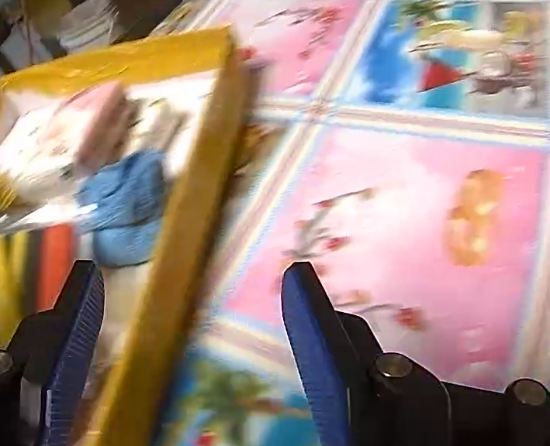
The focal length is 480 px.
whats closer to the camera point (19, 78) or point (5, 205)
point (5, 205)
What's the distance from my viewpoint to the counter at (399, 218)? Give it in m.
0.221
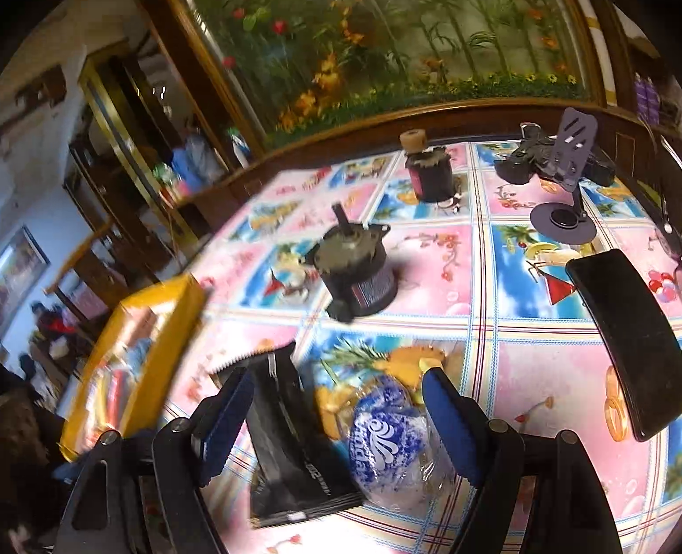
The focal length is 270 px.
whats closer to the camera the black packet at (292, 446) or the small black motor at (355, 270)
black packet
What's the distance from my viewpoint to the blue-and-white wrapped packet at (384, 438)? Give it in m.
0.123
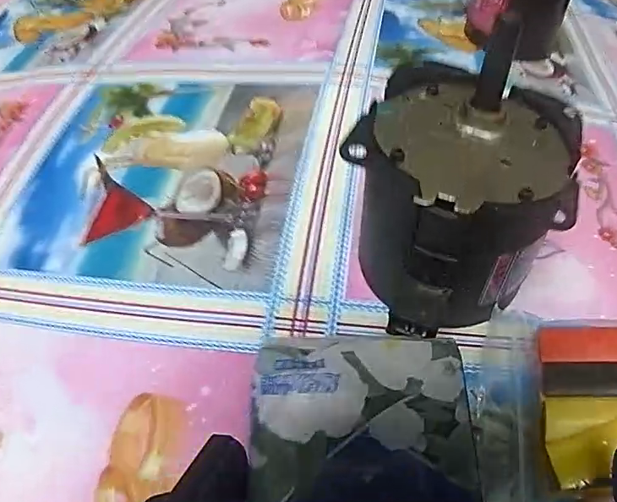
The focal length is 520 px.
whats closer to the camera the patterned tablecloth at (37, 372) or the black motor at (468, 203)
black motor
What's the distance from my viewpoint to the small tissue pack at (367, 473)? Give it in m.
0.109
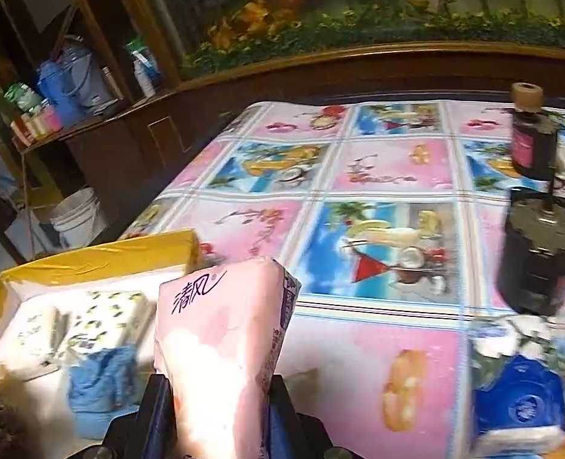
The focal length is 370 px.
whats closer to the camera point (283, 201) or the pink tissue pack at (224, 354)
pink tissue pack at (224, 354)
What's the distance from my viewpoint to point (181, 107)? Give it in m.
1.436
